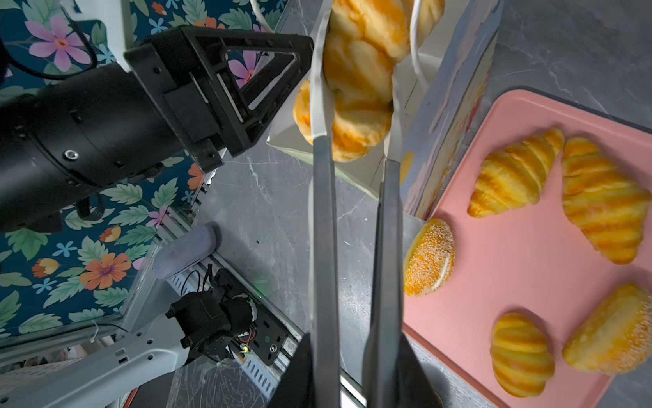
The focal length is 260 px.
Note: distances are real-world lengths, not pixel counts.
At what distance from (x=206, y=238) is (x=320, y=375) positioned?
0.568 m

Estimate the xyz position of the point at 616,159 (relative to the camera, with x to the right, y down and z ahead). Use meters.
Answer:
(0.378, -0.054, 0.303)

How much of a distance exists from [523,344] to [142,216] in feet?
2.456

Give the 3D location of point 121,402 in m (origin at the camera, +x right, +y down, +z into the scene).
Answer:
(-0.447, 0.409, 0.646)

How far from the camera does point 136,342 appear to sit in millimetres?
377

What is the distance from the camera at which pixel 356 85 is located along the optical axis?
0.426 ft

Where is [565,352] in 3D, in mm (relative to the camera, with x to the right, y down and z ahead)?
(289, 169, 295)

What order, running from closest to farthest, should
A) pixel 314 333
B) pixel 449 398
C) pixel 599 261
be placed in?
pixel 314 333 < pixel 599 261 < pixel 449 398

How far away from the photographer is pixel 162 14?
1.598ft

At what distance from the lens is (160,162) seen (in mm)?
188

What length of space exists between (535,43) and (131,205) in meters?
0.806

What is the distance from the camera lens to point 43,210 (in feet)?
0.528

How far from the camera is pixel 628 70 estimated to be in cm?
30.6

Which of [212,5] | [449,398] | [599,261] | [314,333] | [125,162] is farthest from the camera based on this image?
[212,5]

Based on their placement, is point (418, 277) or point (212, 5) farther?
point (212, 5)

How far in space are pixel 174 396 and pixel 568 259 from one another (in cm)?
75.6

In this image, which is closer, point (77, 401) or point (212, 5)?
point (77, 401)

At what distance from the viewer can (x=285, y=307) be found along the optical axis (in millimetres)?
511

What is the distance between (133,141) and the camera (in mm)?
160

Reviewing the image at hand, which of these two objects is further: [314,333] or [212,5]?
[212,5]

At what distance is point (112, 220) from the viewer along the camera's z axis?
0.599 metres

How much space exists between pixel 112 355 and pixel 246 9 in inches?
24.51

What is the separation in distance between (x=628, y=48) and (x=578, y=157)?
0.166 m
